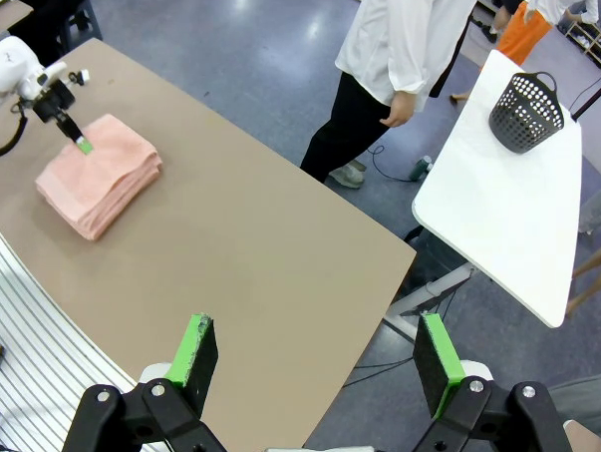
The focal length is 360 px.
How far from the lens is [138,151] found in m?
0.71

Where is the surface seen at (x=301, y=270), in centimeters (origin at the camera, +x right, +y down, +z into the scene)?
(0.2, 9.4, 75.4)

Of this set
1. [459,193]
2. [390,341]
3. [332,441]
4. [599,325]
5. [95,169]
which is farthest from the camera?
[599,325]

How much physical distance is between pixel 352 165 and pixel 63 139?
1.43 m

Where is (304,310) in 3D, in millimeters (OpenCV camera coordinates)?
(8, 172, 718)

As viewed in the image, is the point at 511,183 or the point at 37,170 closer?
the point at 37,170

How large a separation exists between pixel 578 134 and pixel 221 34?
233.4 cm

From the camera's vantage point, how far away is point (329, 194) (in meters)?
0.85

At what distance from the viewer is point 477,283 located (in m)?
1.83

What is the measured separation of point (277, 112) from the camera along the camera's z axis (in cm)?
206.8

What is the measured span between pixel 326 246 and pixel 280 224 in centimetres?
11.3

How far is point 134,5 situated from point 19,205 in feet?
8.19

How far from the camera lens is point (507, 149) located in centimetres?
109.8

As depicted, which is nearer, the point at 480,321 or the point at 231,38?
the point at 480,321

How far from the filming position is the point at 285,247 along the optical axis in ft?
2.52

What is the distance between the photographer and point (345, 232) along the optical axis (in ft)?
2.67

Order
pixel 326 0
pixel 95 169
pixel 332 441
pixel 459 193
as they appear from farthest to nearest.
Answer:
pixel 326 0
pixel 332 441
pixel 459 193
pixel 95 169

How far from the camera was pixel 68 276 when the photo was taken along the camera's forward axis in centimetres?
64.1

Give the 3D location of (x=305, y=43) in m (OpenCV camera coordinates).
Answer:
(0.036, -1.339, 2.419)

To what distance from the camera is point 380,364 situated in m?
1.58

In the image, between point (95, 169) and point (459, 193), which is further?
point (459, 193)

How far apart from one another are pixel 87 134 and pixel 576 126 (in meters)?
1.96

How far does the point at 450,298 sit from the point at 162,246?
5.050ft
